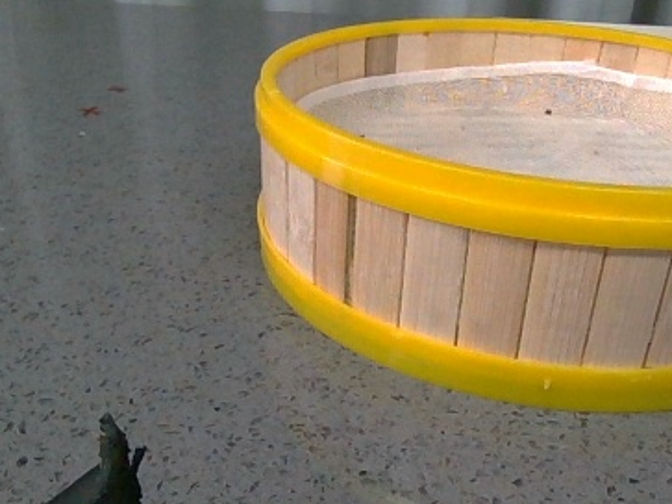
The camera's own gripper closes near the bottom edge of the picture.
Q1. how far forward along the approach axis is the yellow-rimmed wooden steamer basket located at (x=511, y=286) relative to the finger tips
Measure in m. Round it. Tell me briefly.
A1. Close to 0.10 m.

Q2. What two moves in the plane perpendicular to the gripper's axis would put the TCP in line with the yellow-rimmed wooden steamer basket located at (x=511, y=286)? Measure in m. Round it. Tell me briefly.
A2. It's 0.03 m right and 0.02 m down.

